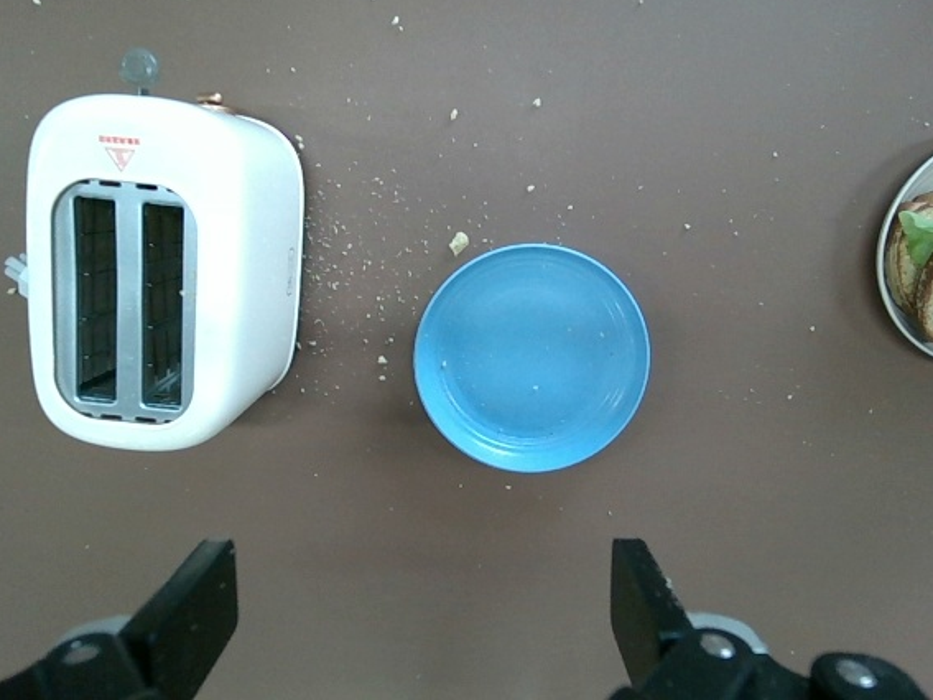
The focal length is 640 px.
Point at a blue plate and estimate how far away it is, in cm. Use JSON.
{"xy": [532, 354], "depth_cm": 55.9}
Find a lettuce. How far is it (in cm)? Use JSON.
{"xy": [927, 234], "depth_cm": 50.5}
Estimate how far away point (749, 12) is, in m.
0.51
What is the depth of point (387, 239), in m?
0.55
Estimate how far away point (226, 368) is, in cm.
40.3
